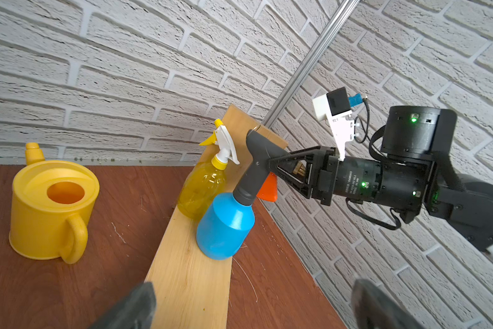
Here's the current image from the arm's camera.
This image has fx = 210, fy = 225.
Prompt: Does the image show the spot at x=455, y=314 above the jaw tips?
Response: no

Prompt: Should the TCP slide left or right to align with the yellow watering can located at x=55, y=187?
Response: left

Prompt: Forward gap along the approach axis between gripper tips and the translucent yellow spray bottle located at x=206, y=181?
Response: 31.6 centimetres

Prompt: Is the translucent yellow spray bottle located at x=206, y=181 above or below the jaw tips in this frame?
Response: above

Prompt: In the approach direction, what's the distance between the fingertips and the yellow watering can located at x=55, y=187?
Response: 20.4 centimetres

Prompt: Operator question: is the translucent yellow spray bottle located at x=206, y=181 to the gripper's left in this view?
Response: yes

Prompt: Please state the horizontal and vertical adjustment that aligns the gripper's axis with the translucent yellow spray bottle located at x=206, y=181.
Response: left: 10.0 centimetres, then down: 13.2 centimetres

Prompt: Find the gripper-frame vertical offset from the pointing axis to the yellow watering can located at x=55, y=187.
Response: down: 7.6 centimetres

